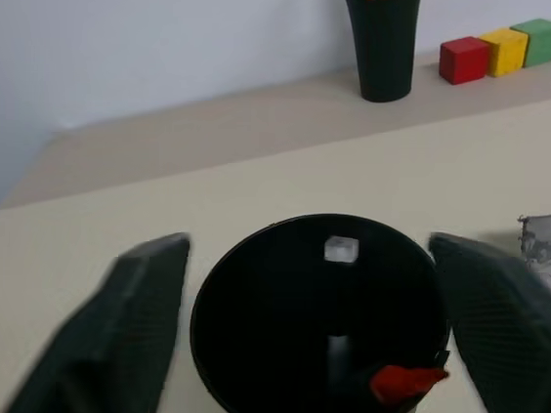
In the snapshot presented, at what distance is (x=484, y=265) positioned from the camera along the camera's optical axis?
0.076 m

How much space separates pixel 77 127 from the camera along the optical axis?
612 millimetres

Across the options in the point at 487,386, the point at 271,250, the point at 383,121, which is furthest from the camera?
the point at 383,121

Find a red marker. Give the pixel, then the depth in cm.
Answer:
(405,382), 9.1 cm

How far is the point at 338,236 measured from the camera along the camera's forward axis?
16.1cm

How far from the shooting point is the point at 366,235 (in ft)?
0.504

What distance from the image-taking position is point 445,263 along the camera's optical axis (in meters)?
0.095

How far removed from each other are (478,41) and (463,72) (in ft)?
0.128

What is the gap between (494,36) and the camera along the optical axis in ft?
1.486

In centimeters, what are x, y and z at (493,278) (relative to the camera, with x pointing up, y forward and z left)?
(-1.4, 7.2, -4.1)

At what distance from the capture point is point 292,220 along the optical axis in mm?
154

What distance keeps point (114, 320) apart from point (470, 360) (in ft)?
0.241

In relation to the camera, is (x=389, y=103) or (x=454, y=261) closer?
(x=454, y=261)

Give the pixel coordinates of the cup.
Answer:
(318,326)

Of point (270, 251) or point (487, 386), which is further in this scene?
point (270, 251)

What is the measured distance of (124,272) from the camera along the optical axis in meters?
0.073

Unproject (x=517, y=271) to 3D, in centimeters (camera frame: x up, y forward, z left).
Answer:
(-1.2, 7.1, -4.5)

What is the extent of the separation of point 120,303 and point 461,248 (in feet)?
0.235

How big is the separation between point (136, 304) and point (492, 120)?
420 millimetres
